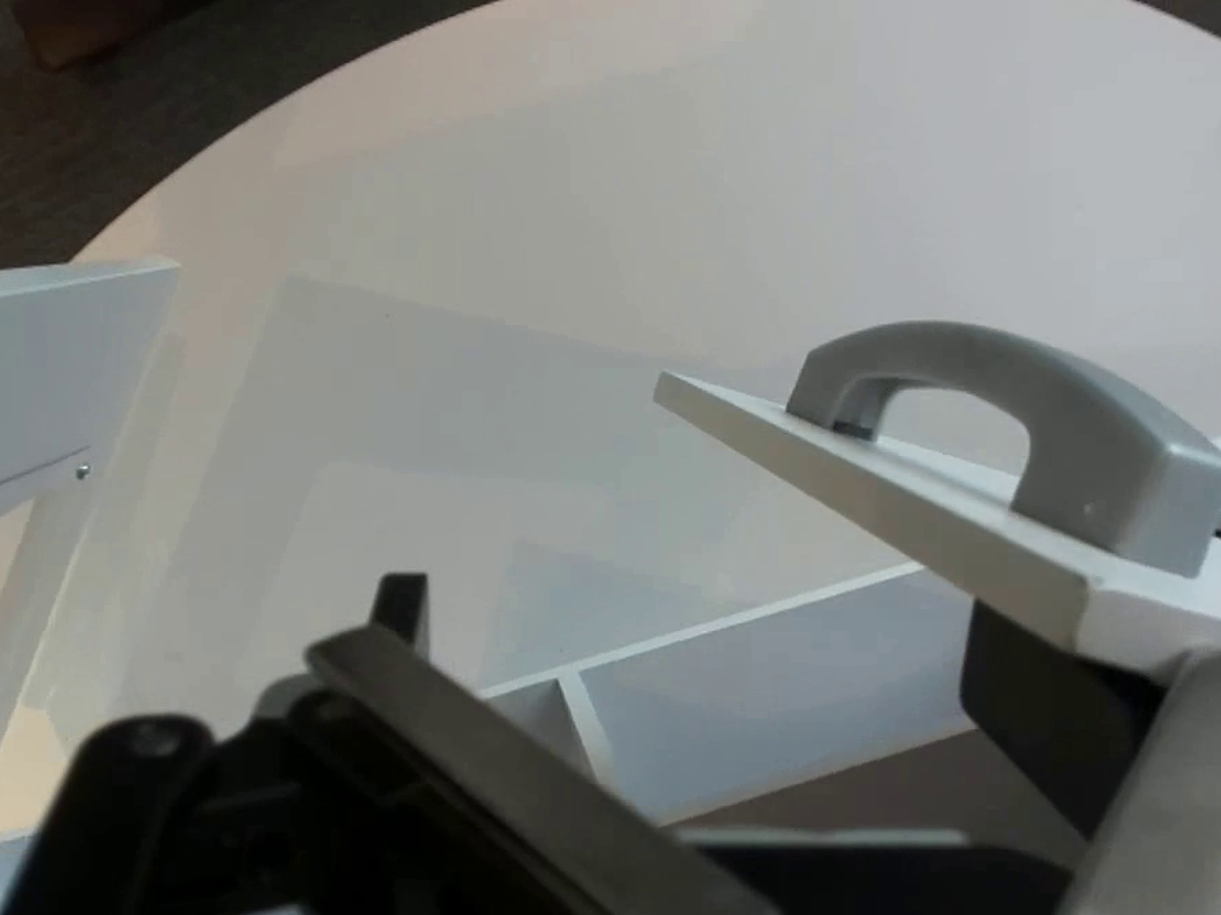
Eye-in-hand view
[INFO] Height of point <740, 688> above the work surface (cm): 7.0
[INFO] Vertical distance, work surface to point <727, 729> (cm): 7.0
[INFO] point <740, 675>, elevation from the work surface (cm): 7.0
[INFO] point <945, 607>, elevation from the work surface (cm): 6.9
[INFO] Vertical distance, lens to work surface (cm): 44.7
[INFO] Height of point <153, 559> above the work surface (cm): 0.0
